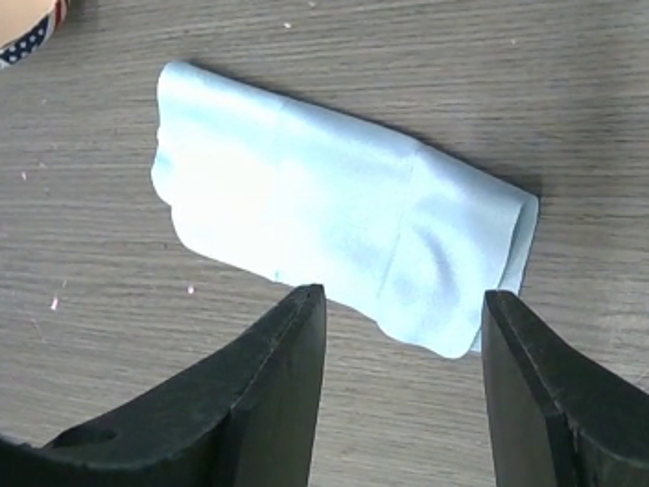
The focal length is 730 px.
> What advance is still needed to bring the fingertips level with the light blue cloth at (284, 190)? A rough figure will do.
~9 cm
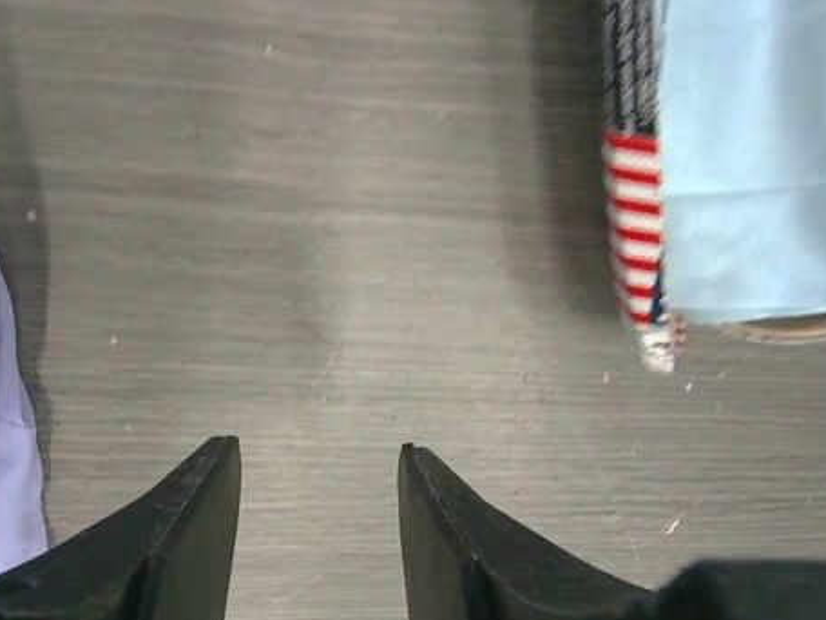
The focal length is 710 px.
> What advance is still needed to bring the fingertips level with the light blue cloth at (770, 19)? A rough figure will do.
~14 cm
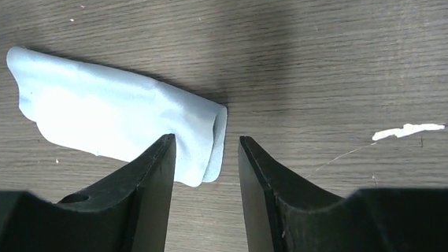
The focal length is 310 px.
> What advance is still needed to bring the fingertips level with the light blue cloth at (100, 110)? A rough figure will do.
~4 cm
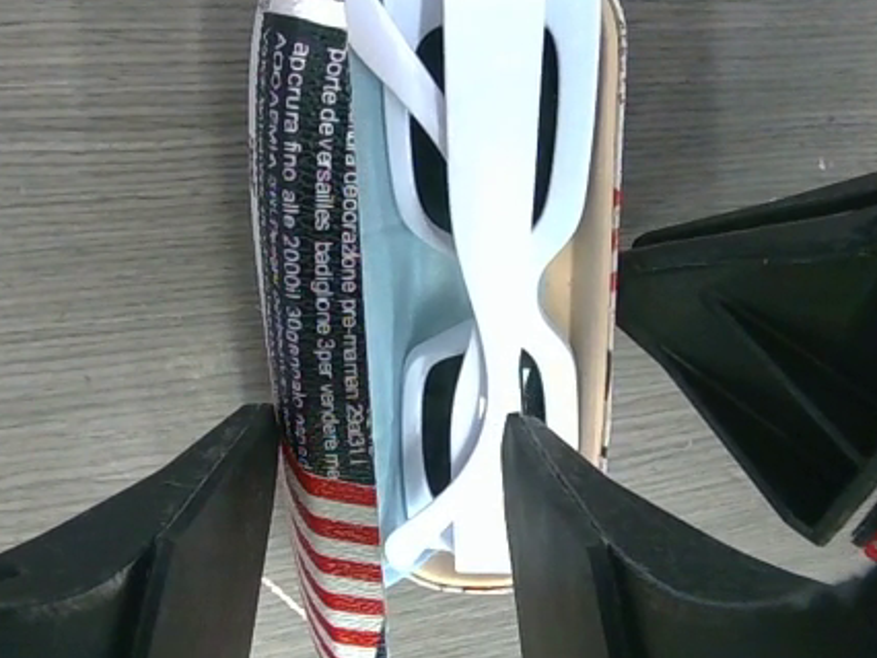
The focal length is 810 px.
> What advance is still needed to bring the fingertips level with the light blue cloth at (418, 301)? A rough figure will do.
~4 cm
